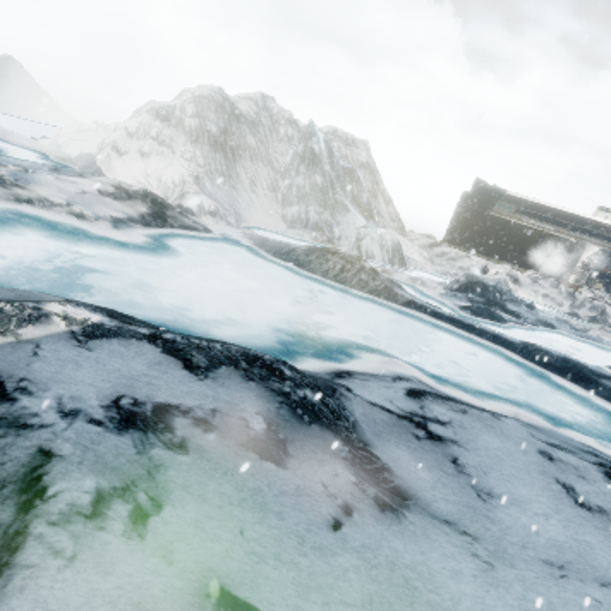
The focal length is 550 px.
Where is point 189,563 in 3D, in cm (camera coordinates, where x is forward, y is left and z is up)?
(351, 79, -176)

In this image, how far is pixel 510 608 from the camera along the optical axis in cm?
438

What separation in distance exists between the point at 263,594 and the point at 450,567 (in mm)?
1992

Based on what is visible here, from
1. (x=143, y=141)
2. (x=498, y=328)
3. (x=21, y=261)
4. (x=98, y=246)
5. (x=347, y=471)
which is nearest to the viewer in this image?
(x=347, y=471)

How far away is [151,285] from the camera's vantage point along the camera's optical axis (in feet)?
39.9

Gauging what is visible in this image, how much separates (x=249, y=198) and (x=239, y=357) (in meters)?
21.4

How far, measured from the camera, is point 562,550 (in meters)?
5.75

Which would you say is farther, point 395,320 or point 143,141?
point 143,141

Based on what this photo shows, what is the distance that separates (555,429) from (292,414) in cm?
661

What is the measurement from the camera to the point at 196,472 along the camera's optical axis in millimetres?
4450

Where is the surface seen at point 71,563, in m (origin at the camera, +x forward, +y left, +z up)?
(3.18, 1.45, -1.60)

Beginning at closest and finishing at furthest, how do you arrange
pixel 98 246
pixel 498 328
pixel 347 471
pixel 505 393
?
pixel 347 471
pixel 505 393
pixel 98 246
pixel 498 328

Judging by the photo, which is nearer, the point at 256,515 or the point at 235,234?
the point at 256,515

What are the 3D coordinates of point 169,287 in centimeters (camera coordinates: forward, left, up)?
(1246, 311, 35)

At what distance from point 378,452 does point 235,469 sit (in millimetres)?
2563

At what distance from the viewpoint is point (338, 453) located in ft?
18.8

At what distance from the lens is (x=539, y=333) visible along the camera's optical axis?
21929mm

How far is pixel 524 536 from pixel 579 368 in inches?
423

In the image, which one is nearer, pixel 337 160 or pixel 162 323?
pixel 162 323

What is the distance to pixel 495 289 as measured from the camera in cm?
2390

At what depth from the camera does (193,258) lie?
51.1 feet

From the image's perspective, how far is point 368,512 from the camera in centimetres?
497

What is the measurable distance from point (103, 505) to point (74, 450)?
2.09 ft
